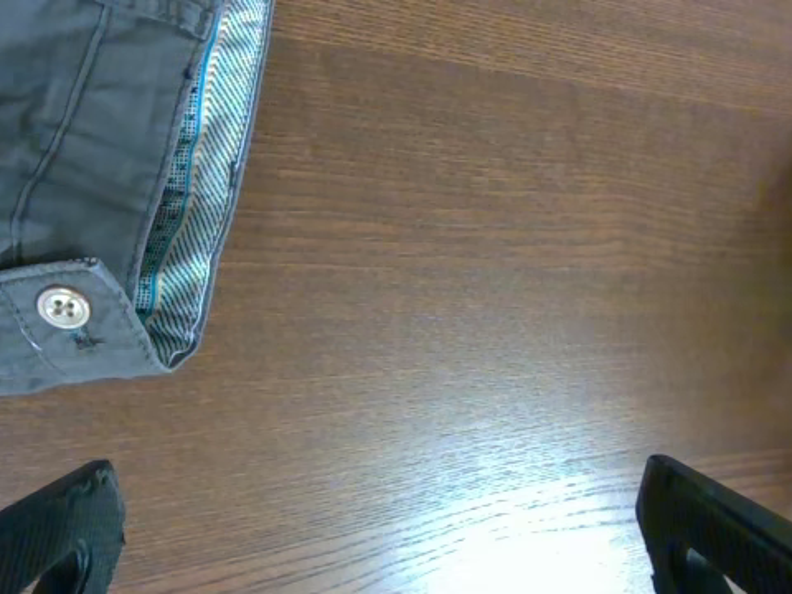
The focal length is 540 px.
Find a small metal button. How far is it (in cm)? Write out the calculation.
Pixel: (61, 302)
Opposite edges: (37, 308), (89, 308)
Size in the image = 89 − 37 = 52 px
True size ≈ 1.6 cm
Depth = focal length × true size ÷ size in the image = 540 × 1.6 ÷ 52 = 16.6 cm
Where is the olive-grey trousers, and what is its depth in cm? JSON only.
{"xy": [2, 149], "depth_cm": 17.2}
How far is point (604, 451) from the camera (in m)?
0.332
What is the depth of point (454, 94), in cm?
27.5
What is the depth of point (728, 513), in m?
0.072
